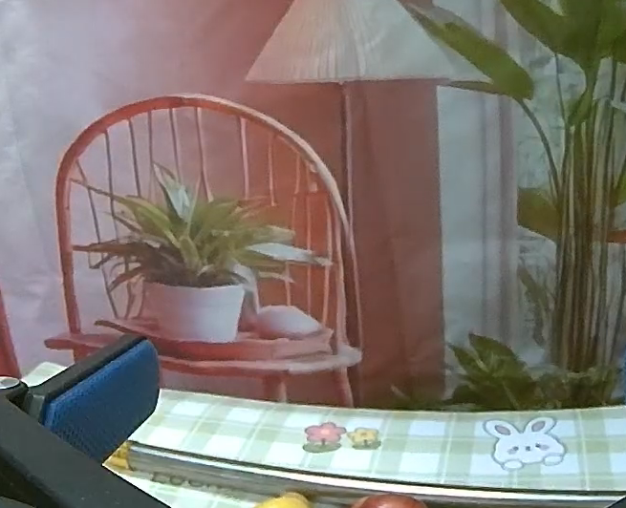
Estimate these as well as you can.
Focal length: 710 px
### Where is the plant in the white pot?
on the chair

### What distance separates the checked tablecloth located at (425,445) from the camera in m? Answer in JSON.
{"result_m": 0.682}

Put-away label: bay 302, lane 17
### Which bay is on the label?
bay 302

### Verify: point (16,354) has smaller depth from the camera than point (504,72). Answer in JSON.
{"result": false}

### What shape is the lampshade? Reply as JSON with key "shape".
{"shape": "cone"}

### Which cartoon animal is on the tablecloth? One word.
Rabbit

